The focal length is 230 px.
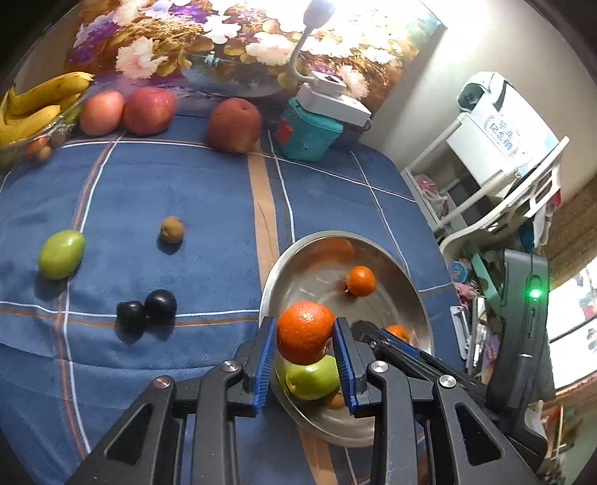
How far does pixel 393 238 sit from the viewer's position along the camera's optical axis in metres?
0.372

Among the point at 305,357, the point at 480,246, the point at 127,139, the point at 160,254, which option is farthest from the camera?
the point at 480,246

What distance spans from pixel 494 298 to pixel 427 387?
475mm

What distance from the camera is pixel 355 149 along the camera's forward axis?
481mm

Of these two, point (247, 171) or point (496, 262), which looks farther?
point (496, 262)

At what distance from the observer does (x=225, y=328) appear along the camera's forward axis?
182 mm

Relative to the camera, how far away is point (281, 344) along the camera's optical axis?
0.121m

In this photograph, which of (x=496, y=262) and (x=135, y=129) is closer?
(x=135, y=129)

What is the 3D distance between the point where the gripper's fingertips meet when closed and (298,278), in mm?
108

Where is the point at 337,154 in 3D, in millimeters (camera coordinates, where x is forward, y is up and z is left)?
(422, 216, -72)

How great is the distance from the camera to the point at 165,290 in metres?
0.160

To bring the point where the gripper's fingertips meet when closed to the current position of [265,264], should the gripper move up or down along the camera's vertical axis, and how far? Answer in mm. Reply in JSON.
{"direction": "up", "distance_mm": 32}

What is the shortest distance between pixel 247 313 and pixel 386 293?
0.626 feet

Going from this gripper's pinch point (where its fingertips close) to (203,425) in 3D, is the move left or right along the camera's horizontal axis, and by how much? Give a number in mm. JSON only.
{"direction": "left", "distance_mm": 27}

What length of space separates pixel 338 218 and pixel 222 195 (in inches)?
6.39

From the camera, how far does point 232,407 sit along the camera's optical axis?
0.210ft

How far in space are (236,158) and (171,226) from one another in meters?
0.149

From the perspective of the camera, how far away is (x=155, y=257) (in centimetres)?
17.7

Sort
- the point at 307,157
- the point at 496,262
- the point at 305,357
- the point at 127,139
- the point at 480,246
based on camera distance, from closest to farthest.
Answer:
1. the point at 305,357
2. the point at 127,139
3. the point at 307,157
4. the point at 496,262
5. the point at 480,246

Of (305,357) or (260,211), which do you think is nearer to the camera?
(305,357)

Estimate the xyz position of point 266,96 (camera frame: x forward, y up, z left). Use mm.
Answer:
(299, 269, 58)

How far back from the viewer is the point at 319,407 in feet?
0.591

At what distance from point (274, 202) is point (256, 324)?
144 millimetres

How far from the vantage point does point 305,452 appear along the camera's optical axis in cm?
15.7

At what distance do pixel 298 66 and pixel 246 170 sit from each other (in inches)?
7.96

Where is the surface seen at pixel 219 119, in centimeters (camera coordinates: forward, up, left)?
(23.4, 17.9, 10.3)

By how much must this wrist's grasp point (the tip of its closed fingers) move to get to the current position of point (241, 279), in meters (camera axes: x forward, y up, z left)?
(0.080, 0.018, 0.056)
